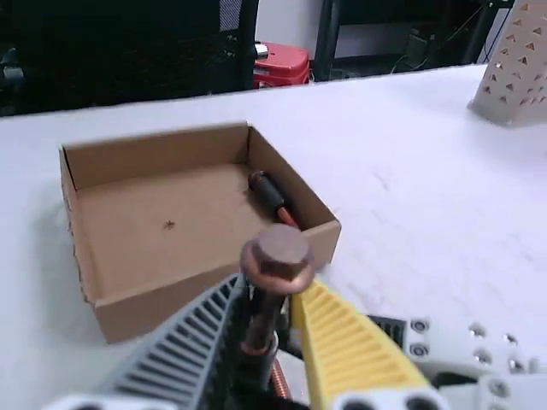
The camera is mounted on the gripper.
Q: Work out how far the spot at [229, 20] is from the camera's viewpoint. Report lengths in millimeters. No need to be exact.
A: The z-distance from the camera to the spot at [229, 20] is 785 mm.
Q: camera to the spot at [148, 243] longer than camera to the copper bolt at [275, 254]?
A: Yes.
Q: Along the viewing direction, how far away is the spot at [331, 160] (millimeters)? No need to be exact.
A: Relative to the camera, the spot at [331, 160] sits at a depth of 363 mm.
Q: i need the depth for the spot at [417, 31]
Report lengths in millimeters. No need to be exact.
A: Along the camera's viewing axis, the spot at [417, 31] is 2065 mm out.
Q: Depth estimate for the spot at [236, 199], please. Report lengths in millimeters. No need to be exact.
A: Seen from the camera, the spot at [236, 199] lies at a depth of 312 mm.
